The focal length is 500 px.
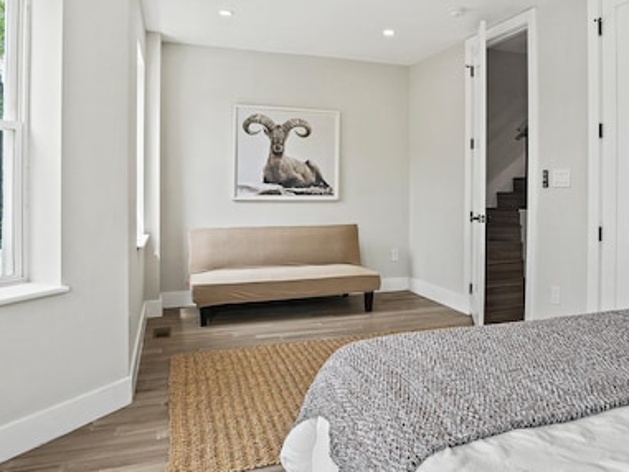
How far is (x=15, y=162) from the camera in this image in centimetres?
242

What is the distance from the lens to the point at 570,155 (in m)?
3.19

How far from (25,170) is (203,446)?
149 cm

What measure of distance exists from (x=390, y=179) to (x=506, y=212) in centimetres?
131

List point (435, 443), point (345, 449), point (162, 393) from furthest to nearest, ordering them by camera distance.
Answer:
point (162, 393) > point (345, 449) > point (435, 443)

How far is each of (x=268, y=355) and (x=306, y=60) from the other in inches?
120

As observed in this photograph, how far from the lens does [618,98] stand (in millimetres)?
2792

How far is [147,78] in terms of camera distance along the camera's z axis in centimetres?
447

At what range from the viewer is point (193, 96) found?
4.80 metres

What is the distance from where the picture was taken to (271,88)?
499 cm

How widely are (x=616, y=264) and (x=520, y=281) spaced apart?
2142 millimetres

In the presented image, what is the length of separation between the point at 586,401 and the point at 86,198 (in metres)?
2.33

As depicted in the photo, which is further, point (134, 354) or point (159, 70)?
point (159, 70)

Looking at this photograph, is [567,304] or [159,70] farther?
[159,70]

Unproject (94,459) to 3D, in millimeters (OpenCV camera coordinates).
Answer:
(-894, 915, 2273)

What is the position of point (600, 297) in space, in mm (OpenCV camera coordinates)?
(1765, 380, 2994)

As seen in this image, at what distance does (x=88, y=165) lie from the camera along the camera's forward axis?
8.42 ft

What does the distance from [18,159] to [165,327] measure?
215 cm

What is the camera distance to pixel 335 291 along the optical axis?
4543mm

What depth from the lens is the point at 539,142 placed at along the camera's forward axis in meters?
3.45

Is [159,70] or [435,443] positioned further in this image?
[159,70]

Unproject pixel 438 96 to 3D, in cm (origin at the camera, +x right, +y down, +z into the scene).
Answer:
(124, -139, 481)

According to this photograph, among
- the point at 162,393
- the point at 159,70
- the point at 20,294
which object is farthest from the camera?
the point at 159,70
